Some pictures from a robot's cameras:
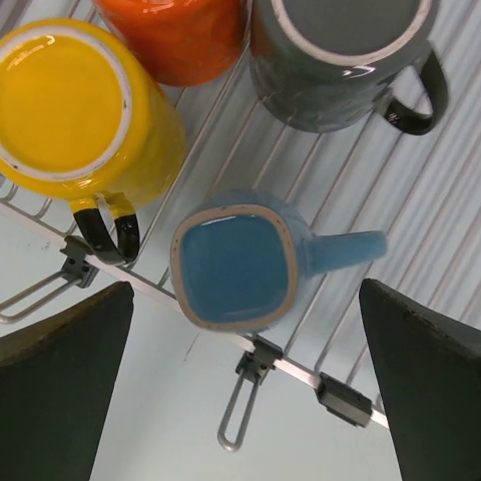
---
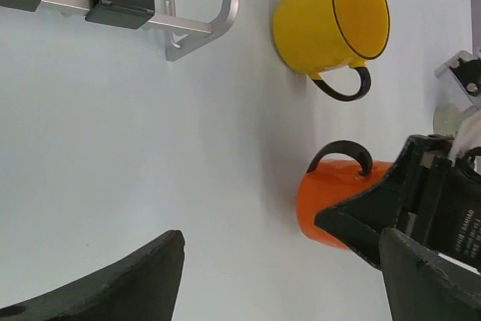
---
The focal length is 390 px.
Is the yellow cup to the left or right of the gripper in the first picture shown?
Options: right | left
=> left
